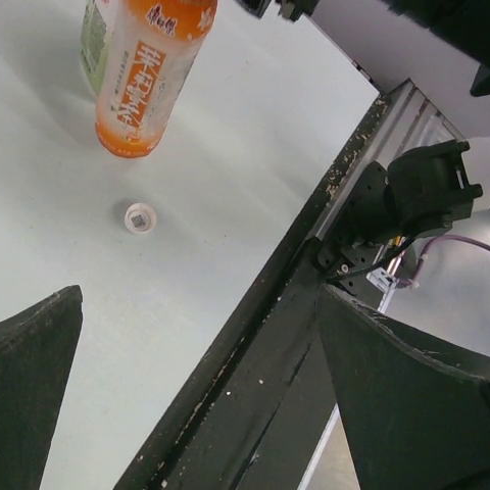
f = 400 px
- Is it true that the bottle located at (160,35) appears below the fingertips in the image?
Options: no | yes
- no
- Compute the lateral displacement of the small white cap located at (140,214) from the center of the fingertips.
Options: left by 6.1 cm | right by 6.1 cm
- left by 6.1 cm
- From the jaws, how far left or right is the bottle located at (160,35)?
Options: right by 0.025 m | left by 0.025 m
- left by 0.025 m
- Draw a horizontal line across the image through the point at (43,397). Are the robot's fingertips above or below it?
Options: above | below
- above
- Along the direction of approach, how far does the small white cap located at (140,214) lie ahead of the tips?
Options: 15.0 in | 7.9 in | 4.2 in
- 7.9 in
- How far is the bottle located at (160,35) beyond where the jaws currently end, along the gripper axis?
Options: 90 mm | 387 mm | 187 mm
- 187 mm
